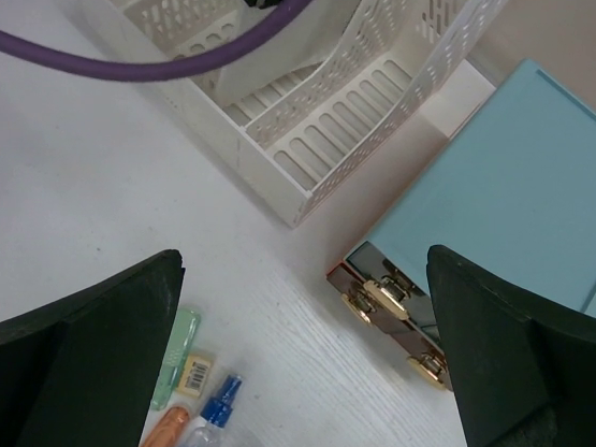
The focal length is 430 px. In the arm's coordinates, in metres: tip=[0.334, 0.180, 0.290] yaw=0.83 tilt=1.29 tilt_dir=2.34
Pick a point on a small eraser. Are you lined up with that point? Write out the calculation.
Small eraser: at (195, 370)
Where the gripper would land if it went straight down: (257, 335)
Offset right in the image ≈ -0.051 m
Offset up in the image ≈ -0.030 m
Image right, in the arm's axes = (cos(yaw), sin(yaw)) = (cos(0.83), sin(0.83)) = (0.675, 0.738)
Image up, in the arm's axes = (-sin(yaw), cos(yaw)) = (-0.738, 0.675)
Move = offset right × image right + offset up × image up = -0.051 × (0.675, 0.738) + (-0.030) × (-0.738, 0.675) = (-0.012, -0.058) m
New position = tip + move = (0.334, 0.180) + (-0.012, -0.058) = (0.322, 0.122) m
Length of the move = √((-0.012)² + (-0.058)²) = 0.059 m
Lined up (within 0.02 m)? 0.059 ≥ 0.02, so no
